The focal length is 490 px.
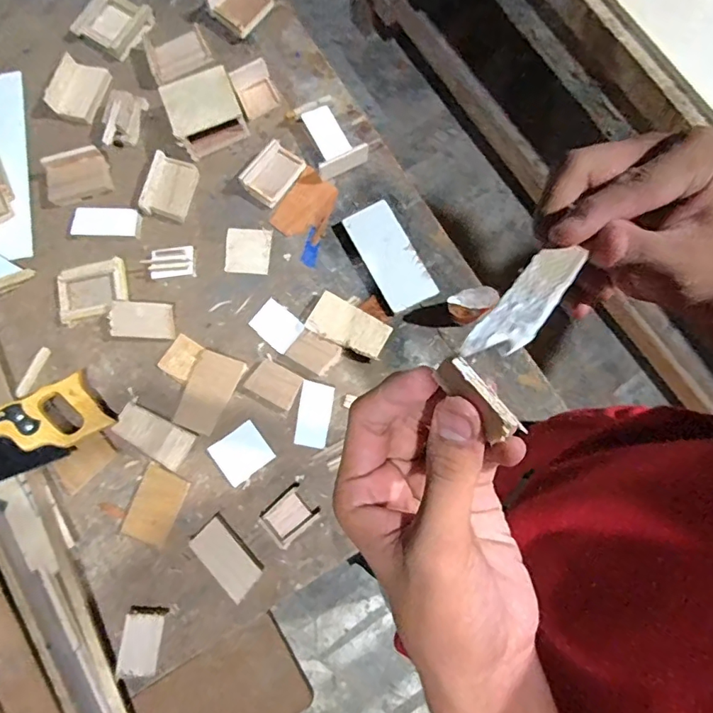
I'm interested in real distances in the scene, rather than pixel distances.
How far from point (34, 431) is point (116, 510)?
154 millimetres

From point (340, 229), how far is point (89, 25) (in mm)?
560

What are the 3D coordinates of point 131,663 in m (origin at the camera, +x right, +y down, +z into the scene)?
(-0.293, 0.399, 0.639)

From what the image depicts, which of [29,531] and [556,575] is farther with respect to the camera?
[29,531]

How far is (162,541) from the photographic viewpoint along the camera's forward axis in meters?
0.67

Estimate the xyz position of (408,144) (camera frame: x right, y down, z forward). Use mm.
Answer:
(183, -745, 1730)

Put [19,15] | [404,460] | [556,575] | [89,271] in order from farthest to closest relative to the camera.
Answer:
[19,15] > [89,271] > [556,575] > [404,460]

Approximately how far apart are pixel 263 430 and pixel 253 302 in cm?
19.1

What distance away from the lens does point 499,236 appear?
1.61 metres

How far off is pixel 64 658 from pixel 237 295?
1.738ft

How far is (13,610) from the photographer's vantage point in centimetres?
63.5

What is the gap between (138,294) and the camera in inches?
28.97

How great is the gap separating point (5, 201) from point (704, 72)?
4.118 ft

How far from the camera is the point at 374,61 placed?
174.7cm

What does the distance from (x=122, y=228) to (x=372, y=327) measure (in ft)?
1.36

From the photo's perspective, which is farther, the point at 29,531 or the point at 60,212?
the point at 60,212

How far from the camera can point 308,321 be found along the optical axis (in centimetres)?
70.8

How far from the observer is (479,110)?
4.559 ft

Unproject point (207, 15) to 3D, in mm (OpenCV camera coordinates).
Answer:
(-244, -556, 803)

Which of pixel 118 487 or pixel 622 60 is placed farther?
pixel 622 60

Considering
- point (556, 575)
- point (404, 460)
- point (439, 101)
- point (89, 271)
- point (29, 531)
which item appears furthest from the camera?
point (439, 101)

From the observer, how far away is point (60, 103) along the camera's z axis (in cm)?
78.0

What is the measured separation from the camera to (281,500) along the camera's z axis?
0.68 m
